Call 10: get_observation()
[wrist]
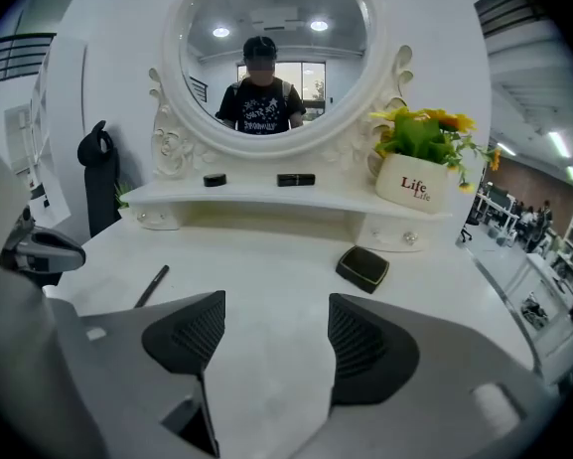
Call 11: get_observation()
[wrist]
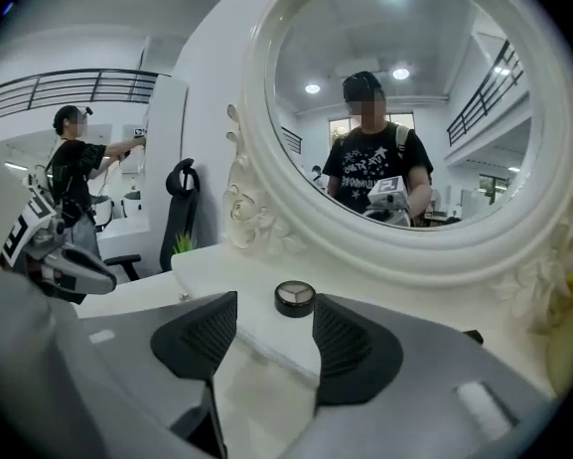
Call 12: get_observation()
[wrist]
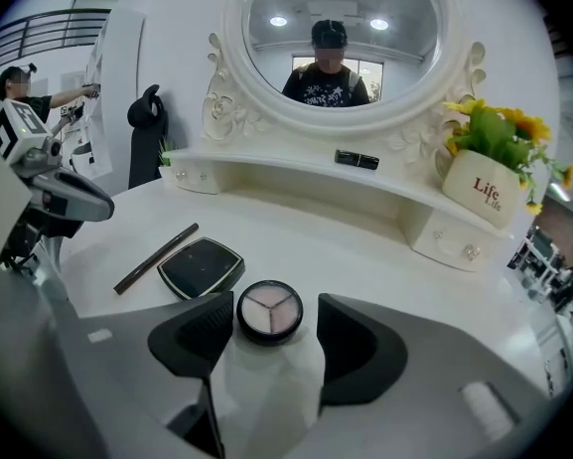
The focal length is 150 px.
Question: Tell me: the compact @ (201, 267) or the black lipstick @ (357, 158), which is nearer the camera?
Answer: The compact

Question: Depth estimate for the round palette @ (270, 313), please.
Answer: Around 9.9 centimetres

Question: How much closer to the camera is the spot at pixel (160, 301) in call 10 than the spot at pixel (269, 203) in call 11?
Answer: 8.9 centimetres

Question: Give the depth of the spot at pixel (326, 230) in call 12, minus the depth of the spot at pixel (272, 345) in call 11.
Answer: 10.7 centimetres

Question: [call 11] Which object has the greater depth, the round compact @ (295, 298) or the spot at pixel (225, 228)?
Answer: The spot at pixel (225, 228)

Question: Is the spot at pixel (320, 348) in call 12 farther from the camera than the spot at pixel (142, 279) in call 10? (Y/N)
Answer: N

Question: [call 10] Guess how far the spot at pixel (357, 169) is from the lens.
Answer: Around 29.2 centimetres

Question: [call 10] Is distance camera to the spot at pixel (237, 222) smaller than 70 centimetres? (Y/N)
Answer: Y

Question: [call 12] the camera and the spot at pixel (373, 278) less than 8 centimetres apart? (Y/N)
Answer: N

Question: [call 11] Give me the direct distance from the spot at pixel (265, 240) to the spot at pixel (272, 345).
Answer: Around 16.5 centimetres

